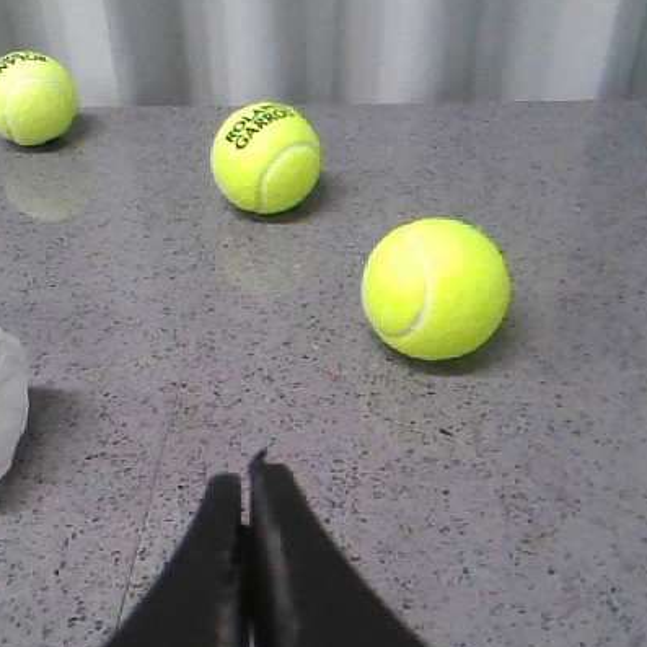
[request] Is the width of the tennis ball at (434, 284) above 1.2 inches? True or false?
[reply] true
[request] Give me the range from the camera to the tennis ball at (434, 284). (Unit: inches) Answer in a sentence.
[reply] It's roughly 13.8 inches from the lens.
